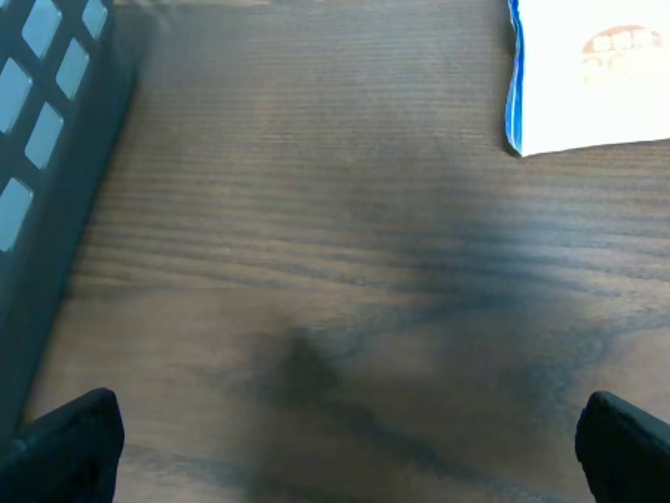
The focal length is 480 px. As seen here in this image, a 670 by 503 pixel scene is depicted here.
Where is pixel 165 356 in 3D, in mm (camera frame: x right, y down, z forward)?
(-69, 43, 199)

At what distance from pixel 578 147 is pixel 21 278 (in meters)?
0.225

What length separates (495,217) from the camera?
0.200m

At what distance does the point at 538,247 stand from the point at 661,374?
0.062m

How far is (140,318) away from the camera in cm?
20.8

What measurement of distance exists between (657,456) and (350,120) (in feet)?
0.635

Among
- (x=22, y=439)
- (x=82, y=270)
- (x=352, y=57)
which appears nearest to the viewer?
(x=22, y=439)

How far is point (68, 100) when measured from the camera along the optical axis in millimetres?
201

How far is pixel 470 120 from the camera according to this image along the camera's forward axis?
0.223 m

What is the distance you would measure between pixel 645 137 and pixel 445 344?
118mm

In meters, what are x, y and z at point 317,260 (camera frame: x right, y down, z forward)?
(-0.007, 0.004, 0.205)

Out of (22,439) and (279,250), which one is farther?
(279,250)

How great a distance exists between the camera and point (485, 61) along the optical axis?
0.236 metres

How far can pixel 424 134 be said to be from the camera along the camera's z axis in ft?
0.734

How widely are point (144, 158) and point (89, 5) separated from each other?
70 mm

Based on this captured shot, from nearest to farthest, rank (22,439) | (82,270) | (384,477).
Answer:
(22,439) < (384,477) < (82,270)

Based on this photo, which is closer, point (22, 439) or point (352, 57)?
point (22, 439)

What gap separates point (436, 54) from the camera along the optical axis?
0.243 meters

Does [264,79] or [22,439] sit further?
[264,79]

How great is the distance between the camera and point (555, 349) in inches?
6.88

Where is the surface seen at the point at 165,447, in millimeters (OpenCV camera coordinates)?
(-64, 74, 183)

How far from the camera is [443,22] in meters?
0.252

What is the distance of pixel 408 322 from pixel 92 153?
163mm
